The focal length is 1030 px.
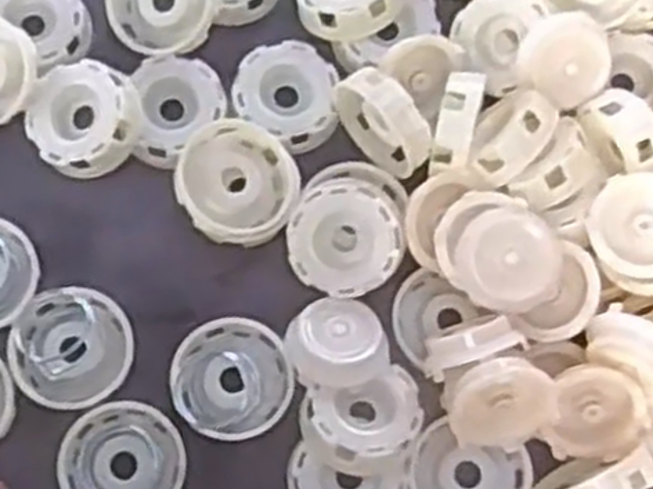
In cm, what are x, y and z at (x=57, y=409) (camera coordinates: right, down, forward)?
(-13.7, 8.4, 51.7)

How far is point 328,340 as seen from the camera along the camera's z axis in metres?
0.521

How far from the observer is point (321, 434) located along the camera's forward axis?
496 millimetres

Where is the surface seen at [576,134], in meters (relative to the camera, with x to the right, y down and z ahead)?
(0.129, -0.057, 0.534)

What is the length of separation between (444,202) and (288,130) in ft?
0.315

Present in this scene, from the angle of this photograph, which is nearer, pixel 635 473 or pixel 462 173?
pixel 635 473

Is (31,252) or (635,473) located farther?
(31,252)

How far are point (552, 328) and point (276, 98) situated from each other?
0.196m

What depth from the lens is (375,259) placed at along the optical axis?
20.58 inches

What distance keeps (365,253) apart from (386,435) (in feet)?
0.307

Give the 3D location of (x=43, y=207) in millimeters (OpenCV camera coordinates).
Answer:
(-151, -20, 546)

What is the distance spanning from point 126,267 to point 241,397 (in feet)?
0.313

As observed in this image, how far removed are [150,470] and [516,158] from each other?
244 mm

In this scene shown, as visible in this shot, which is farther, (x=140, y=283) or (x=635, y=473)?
(x=140, y=283)

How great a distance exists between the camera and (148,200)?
556 mm

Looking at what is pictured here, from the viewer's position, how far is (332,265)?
1.731ft

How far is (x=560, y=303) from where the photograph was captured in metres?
0.523

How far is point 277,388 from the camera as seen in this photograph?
52.6 cm

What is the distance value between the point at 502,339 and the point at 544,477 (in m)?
0.084

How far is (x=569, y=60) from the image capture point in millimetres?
544

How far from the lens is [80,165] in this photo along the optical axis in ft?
1.768
